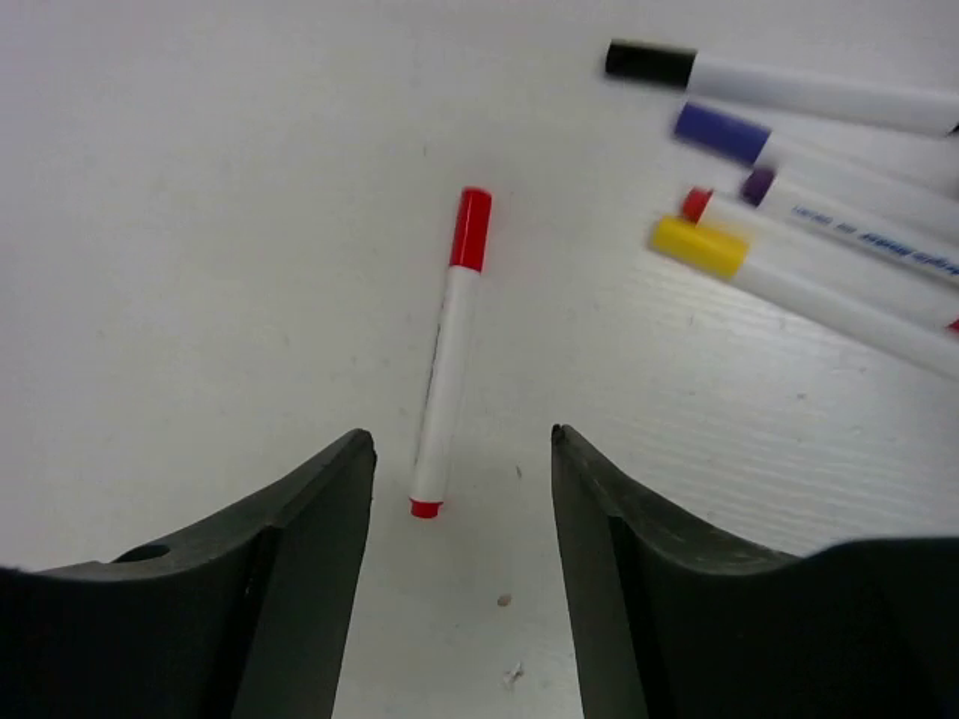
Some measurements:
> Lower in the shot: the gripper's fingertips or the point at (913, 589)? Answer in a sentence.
In the shot, the point at (913, 589) appears lower than the gripper's fingertips.
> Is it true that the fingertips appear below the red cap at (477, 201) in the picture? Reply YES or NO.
YES.
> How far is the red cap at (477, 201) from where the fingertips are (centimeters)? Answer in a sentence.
The red cap at (477, 201) sits 10.4 centimeters from the gripper's fingertips.
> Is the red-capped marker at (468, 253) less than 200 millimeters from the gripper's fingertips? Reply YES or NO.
YES.
